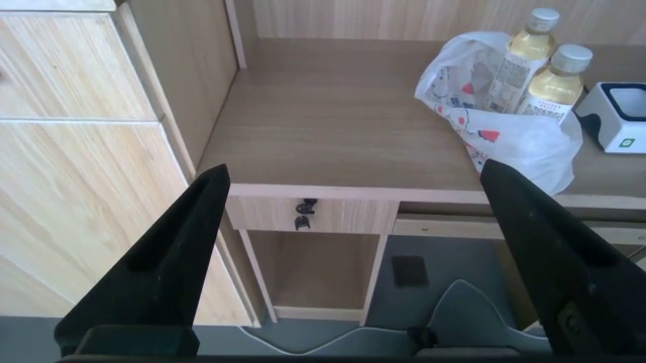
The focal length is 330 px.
In camera coordinates, the bottle located at (555,90) has a depth of 41.7 centimeters.
From the image, the width of the bottle located at (555,90) is estimated at 6.0 centimeters.
The white bag lies at roughly 41.9 centimeters from the camera.
Taking depth into account, the bottle located at (555,90) and the white bag located at (526,141) are 7.5 centimeters apart.
